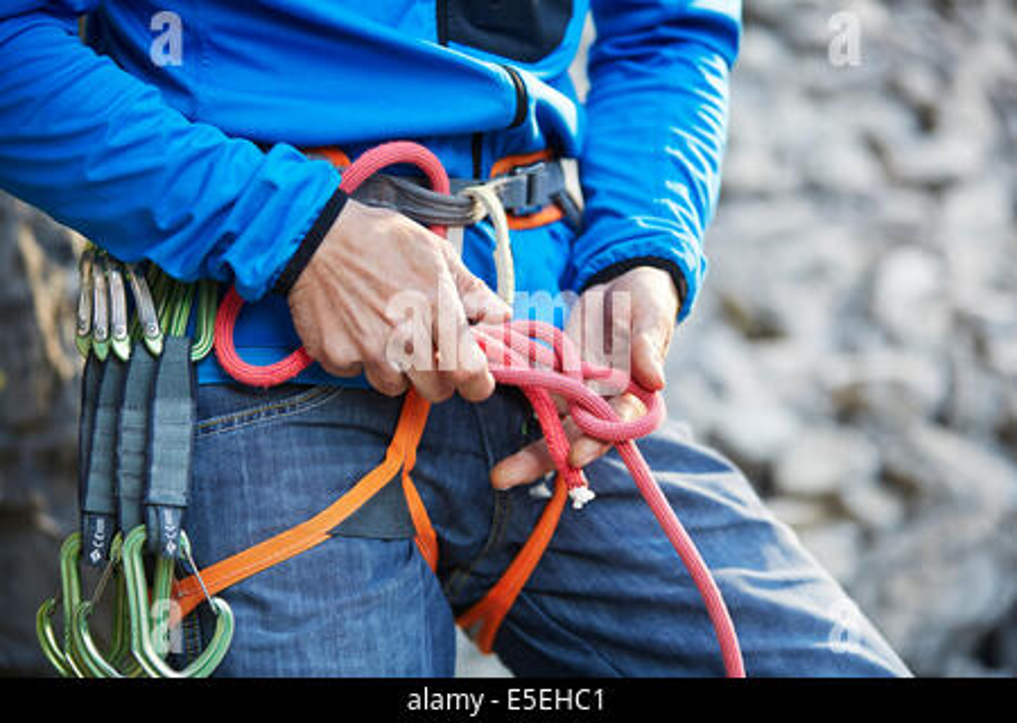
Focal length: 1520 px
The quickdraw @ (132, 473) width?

It measures about 6.2 centimetres.

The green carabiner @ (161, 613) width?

It measures about 5.4 centimetres.

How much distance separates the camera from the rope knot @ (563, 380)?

About 91.4 centimetres from the camera.

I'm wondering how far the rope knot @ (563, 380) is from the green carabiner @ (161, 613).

27.7 centimetres or so.

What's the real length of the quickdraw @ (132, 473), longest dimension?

Maybe 24.1 centimetres.

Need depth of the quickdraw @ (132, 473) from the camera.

89.9 centimetres or so.

